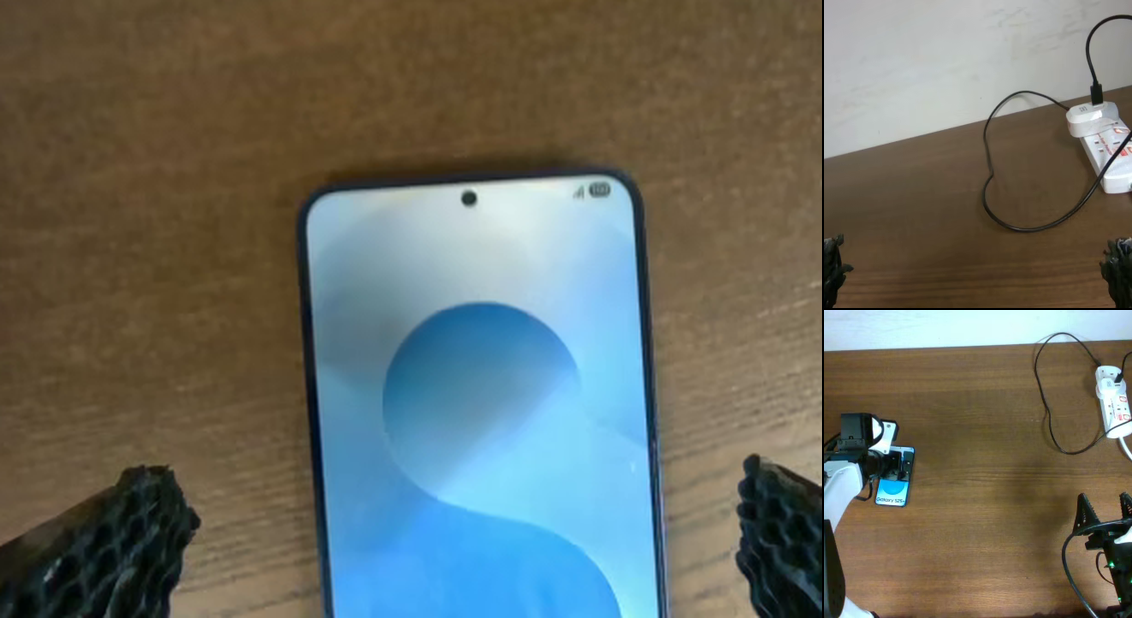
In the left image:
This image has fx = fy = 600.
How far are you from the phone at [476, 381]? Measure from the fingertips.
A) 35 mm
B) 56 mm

A)

